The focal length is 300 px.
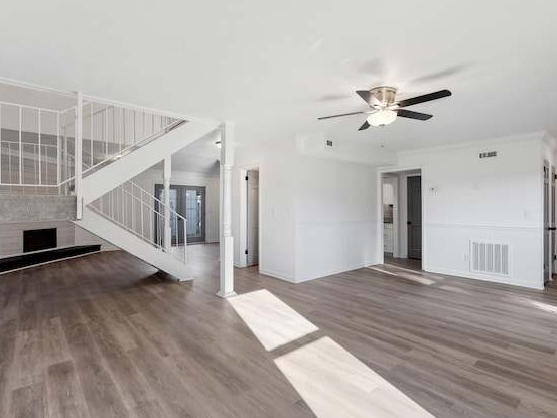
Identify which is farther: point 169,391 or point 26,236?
point 26,236

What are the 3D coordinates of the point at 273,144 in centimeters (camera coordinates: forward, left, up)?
(553, 9, 118)

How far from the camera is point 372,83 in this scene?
9.33 feet

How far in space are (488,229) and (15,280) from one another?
830 centimetres

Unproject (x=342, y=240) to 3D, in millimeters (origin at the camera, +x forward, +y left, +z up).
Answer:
(5994, -1294, -625)

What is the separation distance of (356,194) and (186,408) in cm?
514

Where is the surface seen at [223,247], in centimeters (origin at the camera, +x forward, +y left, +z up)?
(429, 78, -54)

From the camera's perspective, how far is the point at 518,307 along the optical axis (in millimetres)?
3810

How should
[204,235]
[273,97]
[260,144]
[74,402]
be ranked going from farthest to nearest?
[204,235]
[260,144]
[273,97]
[74,402]

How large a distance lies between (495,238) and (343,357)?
4.13 meters

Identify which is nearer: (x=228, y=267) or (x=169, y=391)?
(x=169, y=391)

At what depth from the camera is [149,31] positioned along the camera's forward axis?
2.09 m

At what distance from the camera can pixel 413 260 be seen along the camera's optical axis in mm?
7258

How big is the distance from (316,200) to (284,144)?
1.17 metres

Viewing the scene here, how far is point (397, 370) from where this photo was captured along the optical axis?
2.38m

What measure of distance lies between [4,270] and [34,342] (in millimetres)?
4143

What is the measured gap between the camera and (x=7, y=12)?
6.27ft

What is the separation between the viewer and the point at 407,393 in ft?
6.85

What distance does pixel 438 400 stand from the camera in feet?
6.60

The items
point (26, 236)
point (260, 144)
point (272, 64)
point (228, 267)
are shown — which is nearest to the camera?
point (272, 64)

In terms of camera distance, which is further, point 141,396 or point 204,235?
point 204,235

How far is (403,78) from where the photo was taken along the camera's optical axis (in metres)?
2.73

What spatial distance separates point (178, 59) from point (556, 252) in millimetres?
7343
